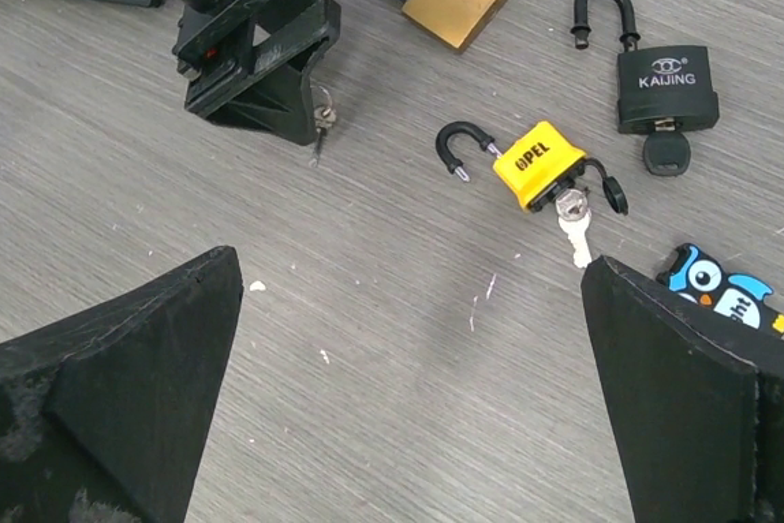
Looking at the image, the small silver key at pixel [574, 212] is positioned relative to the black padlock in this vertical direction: down.
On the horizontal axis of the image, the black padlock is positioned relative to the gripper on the right.
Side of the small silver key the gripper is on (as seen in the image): left
